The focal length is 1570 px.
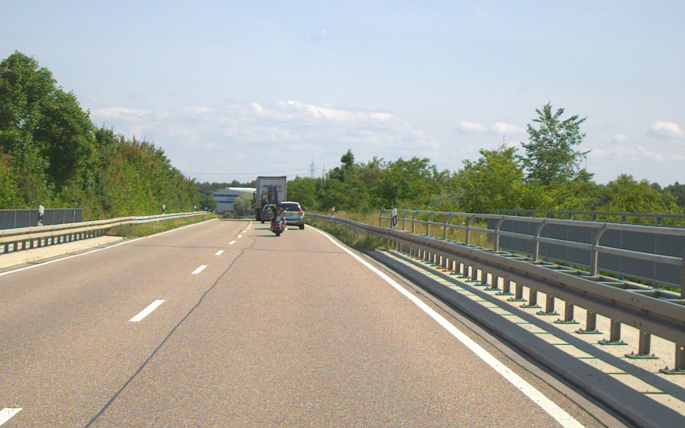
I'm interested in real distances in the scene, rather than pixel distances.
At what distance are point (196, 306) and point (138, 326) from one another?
3.25 m

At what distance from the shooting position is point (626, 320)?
51.5 feet

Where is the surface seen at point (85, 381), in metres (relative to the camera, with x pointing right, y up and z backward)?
(-2.08, -1.35, -12.67)

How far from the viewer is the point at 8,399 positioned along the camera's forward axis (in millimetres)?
11550

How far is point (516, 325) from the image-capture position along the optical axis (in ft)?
57.5

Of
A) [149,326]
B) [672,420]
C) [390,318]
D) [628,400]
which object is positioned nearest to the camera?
[672,420]

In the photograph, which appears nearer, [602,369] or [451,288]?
[602,369]

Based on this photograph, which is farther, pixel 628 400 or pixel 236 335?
pixel 236 335

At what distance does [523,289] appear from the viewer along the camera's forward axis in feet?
77.5

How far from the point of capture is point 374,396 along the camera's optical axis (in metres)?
11.8

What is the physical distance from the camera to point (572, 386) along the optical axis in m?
12.6

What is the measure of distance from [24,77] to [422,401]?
5898cm

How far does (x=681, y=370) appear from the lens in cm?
1296

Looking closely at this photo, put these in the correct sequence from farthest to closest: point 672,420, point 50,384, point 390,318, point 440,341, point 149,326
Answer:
point 390,318, point 149,326, point 440,341, point 50,384, point 672,420

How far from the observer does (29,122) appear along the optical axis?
68261 mm

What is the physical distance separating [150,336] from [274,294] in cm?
690

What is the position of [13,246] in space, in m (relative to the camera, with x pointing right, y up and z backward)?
(-8.09, -0.79, -38.41)

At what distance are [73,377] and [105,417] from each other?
2256mm

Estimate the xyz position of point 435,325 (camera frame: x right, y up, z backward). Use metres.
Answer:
(1.09, -1.29, -18.28)

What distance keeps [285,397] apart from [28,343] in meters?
4.92

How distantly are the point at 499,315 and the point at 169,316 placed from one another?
159 inches

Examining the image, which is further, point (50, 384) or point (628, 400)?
point (50, 384)

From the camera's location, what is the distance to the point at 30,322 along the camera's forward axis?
18.1 metres
